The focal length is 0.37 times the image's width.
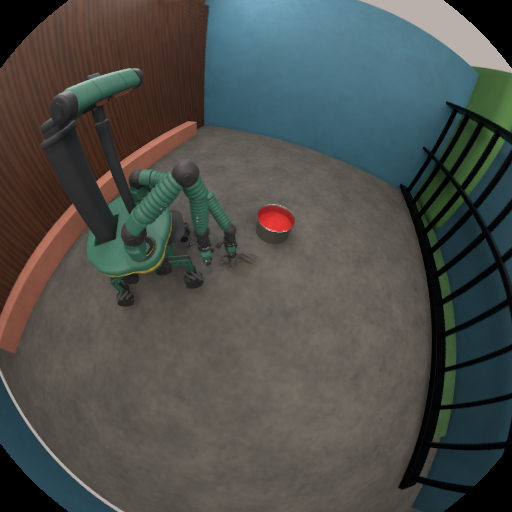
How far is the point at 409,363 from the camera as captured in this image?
93.8cm

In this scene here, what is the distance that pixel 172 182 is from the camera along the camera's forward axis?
51.7 centimetres

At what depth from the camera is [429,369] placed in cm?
89.4

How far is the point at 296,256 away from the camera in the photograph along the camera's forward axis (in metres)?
1.343

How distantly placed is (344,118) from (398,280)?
6.938 ft

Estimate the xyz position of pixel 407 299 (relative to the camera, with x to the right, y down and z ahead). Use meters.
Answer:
(1.288, 0.370, 1.240)

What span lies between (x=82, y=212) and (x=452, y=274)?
303.1 cm

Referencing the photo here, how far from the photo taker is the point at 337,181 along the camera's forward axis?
201.8 centimetres

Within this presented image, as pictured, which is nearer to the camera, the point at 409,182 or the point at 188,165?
the point at 188,165

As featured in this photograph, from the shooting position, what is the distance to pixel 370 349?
100.4 cm

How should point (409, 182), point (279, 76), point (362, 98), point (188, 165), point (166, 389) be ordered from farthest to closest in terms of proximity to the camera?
point (409, 182) → point (279, 76) → point (362, 98) → point (166, 389) → point (188, 165)

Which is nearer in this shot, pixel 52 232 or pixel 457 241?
pixel 52 232

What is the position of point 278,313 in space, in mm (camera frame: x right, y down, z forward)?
(134, 343, 1100)

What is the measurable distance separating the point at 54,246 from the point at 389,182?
410.4 centimetres

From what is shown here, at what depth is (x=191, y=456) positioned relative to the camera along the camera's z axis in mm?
565

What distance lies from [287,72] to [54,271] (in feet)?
10.969

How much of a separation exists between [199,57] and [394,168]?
323.4cm

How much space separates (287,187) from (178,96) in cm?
192.9

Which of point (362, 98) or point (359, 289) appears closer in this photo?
point (359, 289)

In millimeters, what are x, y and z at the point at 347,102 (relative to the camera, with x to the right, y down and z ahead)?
(1173, -1968, 1693)

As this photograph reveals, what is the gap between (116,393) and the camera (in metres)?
0.682

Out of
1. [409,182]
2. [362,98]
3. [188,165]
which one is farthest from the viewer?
[409,182]

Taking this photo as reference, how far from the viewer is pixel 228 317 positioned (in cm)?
105.3
